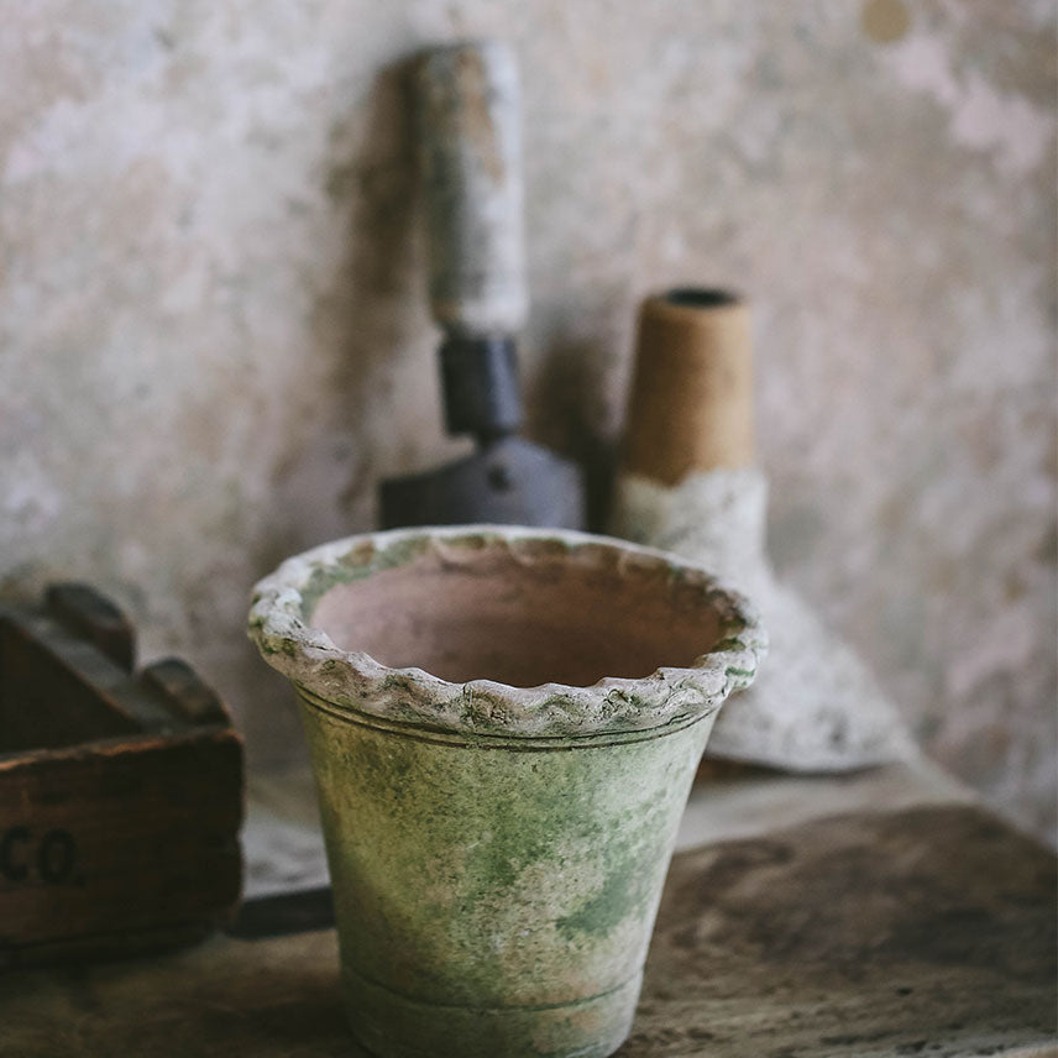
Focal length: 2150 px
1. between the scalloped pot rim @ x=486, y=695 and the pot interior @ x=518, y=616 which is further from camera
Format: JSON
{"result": "pot interior"}
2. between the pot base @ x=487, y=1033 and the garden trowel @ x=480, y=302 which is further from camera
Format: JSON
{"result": "garden trowel"}
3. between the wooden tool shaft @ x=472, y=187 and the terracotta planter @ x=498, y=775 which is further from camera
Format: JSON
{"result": "wooden tool shaft"}
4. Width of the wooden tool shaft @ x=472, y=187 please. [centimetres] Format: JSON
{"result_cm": 3.8}
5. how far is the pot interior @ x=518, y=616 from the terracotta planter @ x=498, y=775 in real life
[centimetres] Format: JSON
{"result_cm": 12.3}
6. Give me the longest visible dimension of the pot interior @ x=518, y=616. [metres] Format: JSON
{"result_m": 0.139}
